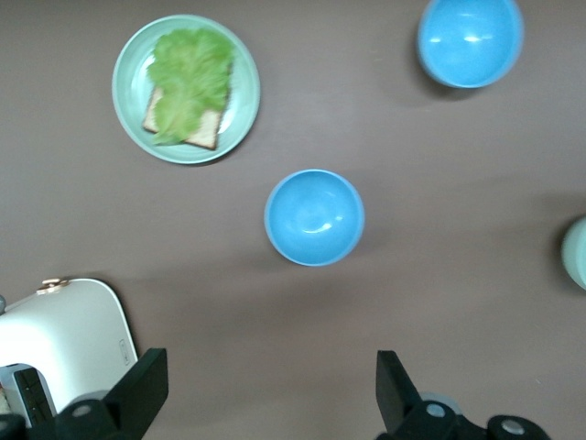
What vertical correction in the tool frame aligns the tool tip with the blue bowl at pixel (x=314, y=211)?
Looking through the wrist camera, the vertical separation between the gripper's forward line and the blue bowl at pixel (x=314, y=211) is 4.9 centimeters up.
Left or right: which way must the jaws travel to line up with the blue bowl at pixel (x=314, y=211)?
For alignment with the blue bowl at pixel (x=314, y=211), the direction of travel is right.
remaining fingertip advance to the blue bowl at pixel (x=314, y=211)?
Along the tool axis, the blue bowl at pixel (x=314, y=211) sits beyond the tool tip by 37.2 centimeters.
